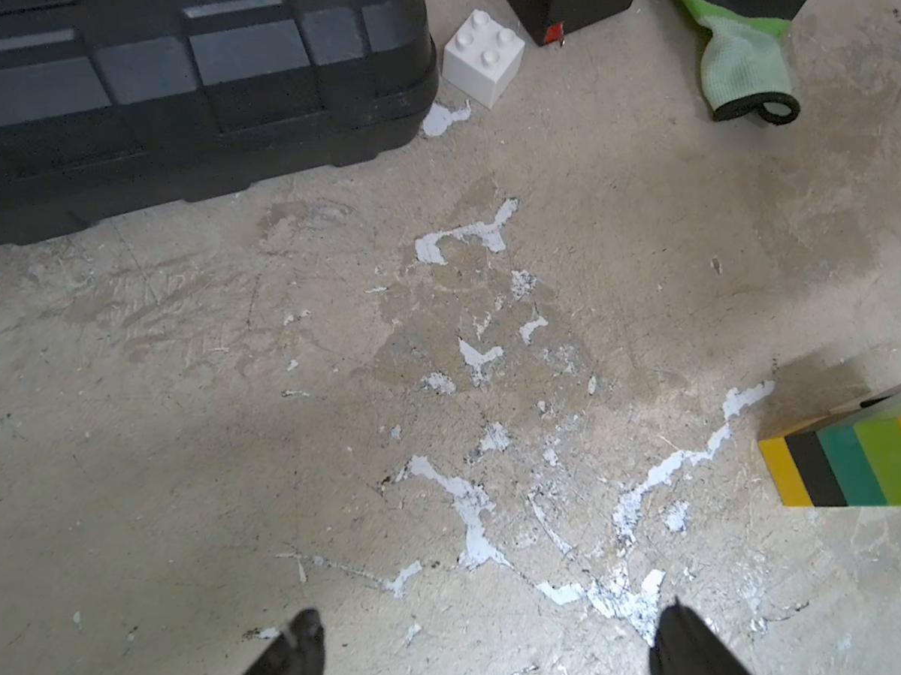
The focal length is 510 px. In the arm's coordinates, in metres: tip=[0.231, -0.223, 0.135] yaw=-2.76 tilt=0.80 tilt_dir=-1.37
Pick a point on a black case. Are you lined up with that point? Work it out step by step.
Black case: pixel (58, 67)
Spot straight below the gripper: (447, 576)
Offset right in the image ≈ -0.134 m
Offset up in the image ≈ 0.149 m
Image right, in the arm's axes = (cos(yaw), sin(yaw)) = (cos(-2.76), sin(-2.76)) = (-0.928, -0.372)
Image up, in the arm's axes = (-sin(yaw), cos(yaw)) = (0.372, -0.928)
Move = offset right × image right + offset up × image up = -0.134 × (-0.928, -0.372) + 0.149 × (0.372, -0.928) = (0.180, -0.088) m
Target = tip + move = (0.231, -0.223) + (0.180, -0.088) = (0.411, -0.311) m
Distance to move = √(0.180² + (-0.088)²) = 0.200 m
Lined up (within 0.02 m)? 0.200 ≥ 0.02, so no
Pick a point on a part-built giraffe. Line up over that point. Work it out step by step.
Part-built giraffe: pixel (878, 467)
Spot straight below the gripper: (447, 576)
Offset right in the image ≈ 0.159 m
Offset up in the image ≈ 0.039 m
Image right, in the arm's axes = (cos(yaw), sin(yaw)) = (cos(-2.76), sin(-2.76)) = (-0.928, -0.372)
Image up, in the arm's axes = (-sin(yaw), cos(yaw)) = (0.372, -0.928)
Move = offset right × image right + offset up × image up = 0.159 × (-0.928, -0.372) + 0.039 × (0.372, -0.928) = (-0.133, -0.095) m
Target = tip + move = (0.231, -0.223) + (-0.133, -0.095) = (0.098, -0.318) m
Distance to move = √((-0.133)² + (-0.095)²) = 0.163 m
Already lined up (within 0.02 m)? 0.163 ≥ 0.02, so no
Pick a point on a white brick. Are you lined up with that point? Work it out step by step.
White brick: pixel (483, 67)
Spot straight below the gripper: (447, 576)
Offset right in the image ≈ 0.010 m
Offset up in the image ≈ 0.231 m
Image right, in the arm's axes = (cos(yaw), sin(yaw)) = (cos(-2.76), sin(-2.76)) = (-0.928, -0.372)
Image up, in the arm's axes = (-sin(yaw), cos(yaw)) = (0.372, -0.928)
Move = offset right × image right + offset up × image up = 0.010 × (-0.928, -0.372) + 0.231 × (0.372, -0.928) = (0.077, -0.218) m
Target = tip + move = (0.231, -0.223) + (0.077, -0.218) = (0.308, -0.441) m
Distance to move = √(0.077² + (-0.218)²) = 0.231 m
Lined up (within 0.02 m)? 0.231 ≥ 0.02, so no
